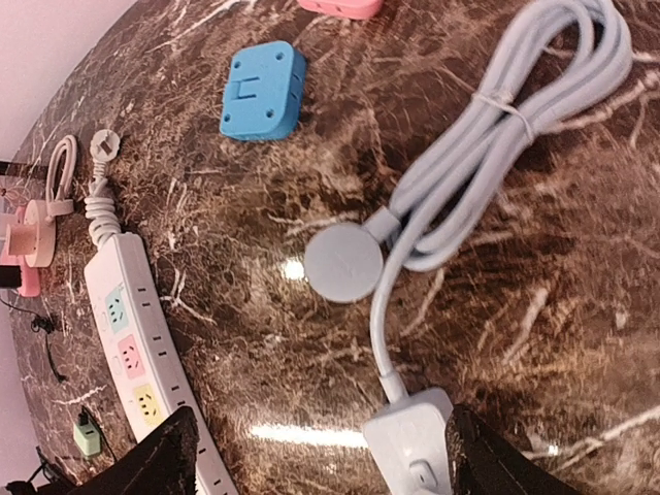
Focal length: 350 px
Operator: Which of the gripper's sides, right or left, faces away from the white power strip from the wrist camera's view?
Robot: right
Operator: If the gripper always grabs whichever remaining object is closest to the camera, would it grab the white power strip later than the round grey plug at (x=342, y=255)?
Robot: yes
Operator: Would it be wrong to say the gripper is to the left of the white power strip in the wrist camera image?
Robot: yes
Operator: Subtracting the camera distance of the white power strip from that of the round grey plug, is the result negative or positive?
Robot: negative
Operator: Tearing strips off a print of this image starting at its top, which of the white power strip or the round grey plug is torn away first?
Robot: the round grey plug
